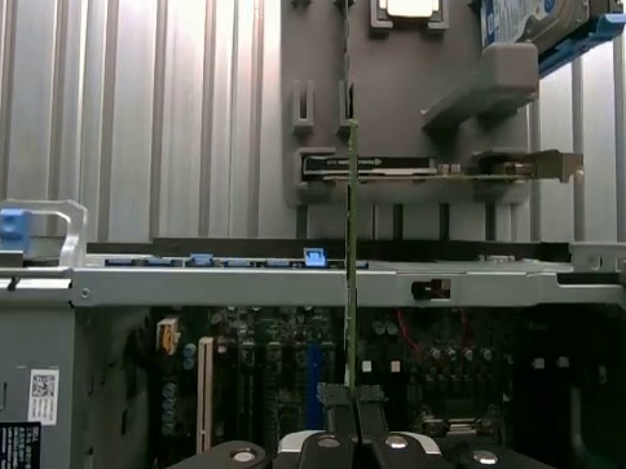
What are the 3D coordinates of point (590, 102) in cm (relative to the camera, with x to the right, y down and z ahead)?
(24.5, -11.6, 43.5)

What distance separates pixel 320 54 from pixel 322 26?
25 mm

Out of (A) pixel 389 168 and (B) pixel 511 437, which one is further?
(B) pixel 511 437

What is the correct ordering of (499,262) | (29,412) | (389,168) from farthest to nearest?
(499,262)
(389,168)
(29,412)

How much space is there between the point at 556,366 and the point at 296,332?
207 millimetres

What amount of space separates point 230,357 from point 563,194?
0.309 metres

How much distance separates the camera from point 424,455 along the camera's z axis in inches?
3.82

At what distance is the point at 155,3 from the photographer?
0.413m

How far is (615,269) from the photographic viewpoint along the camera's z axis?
0.906ft

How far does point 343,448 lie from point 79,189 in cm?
36.9

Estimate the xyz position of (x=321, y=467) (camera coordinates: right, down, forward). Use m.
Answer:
(0.002, 0.041, 0.092)

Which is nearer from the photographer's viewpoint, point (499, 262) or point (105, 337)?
point (105, 337)

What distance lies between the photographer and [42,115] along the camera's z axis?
1.330 ft

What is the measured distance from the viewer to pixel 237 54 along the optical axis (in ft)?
1.363

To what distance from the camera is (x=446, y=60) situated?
420 mm

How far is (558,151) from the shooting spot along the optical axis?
30.7cm

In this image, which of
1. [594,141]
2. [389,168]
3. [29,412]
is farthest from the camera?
[594,141]

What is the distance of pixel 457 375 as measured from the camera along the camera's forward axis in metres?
0.402

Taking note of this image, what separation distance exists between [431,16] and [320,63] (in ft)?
0.329

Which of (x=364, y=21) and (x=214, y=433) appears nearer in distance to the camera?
(x=214, y=433)

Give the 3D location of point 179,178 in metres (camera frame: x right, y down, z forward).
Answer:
(-0.107, -0.045, 0.411)

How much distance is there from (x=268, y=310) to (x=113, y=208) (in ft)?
0.485

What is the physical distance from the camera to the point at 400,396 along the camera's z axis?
1.307 ft
